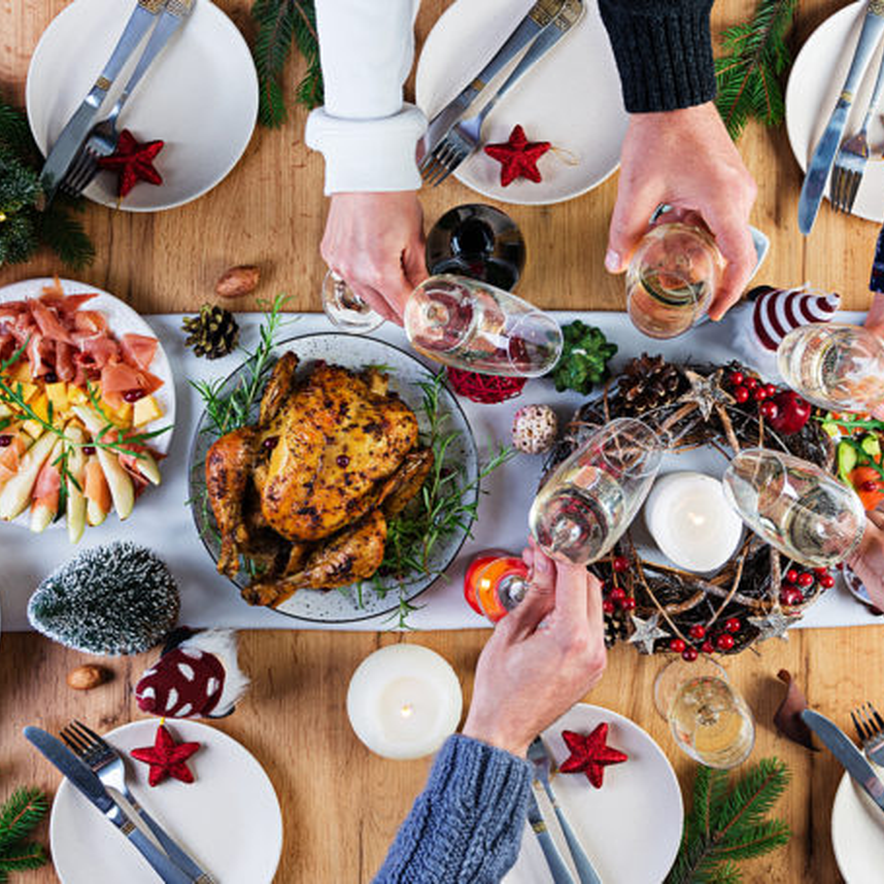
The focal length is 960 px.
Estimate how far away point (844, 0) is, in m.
0.88
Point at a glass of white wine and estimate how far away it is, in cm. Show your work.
Location: (795, 506)
Endpoints: (727, 465), (859, 543)
Size in pixels = √((859 - 727)² + (543 - 465)²) = 153 px
Real size ≈ 11.2 cm
Distance from the camera = focal length · real size / size in pixels = 960 · 11.2 / 153 = 70.3 cm
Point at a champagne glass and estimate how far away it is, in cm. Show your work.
Location: (461, 325)
Endpoints: (323, 296), (562, 344)
Size in pixels = √((562 - 323)² + (344 - 296)²) = 244 px
Real size ≈ 18.1 cm
Distance from the camera = focal length · real size / size in pixels = 960 · 18.1 / 244 = 71.2 cm
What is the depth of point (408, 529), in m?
0.81
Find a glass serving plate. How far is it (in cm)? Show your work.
Location: (410, 393)
Endpoints: (333, 622), (372, 339)
Size in pixels = √((372 - 333)² + (622 - 339)²) = 286 px
Real size ≈ 24.6 cm
Distance from the camera = focal length · real size / size in pixels = 960 · 24.6 / 286 = 82.6 cm
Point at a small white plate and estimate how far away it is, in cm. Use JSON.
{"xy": [117, 327], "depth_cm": 83.1}
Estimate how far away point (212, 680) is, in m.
0.80
